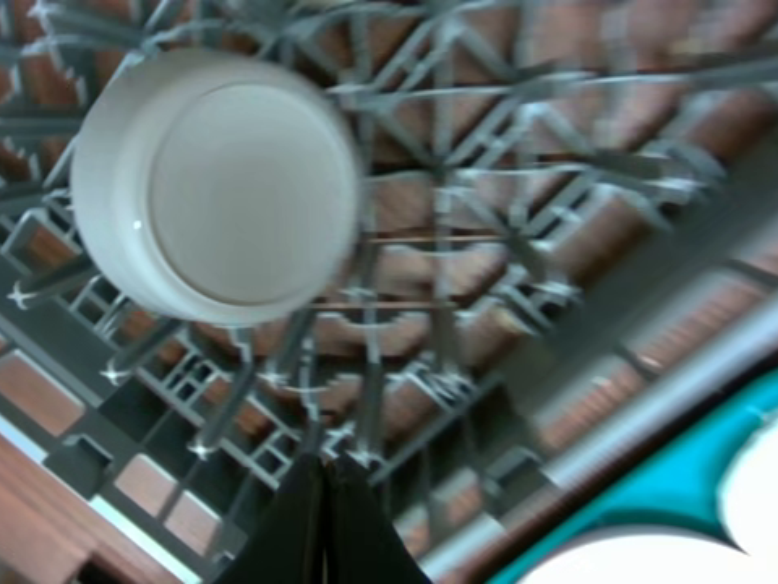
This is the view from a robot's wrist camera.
Q1. Estimate the distance between the camera and the white cup.
[A] 19.3 centimeters [B] 28.8 centimeters
A1. A

Q2. In the real world, how wide is the white cup?
[A] 5.4 centimeters [B] 24.0 centimeters [C] 2.5 centimeters [D] 11.3 centimeters
A2. D

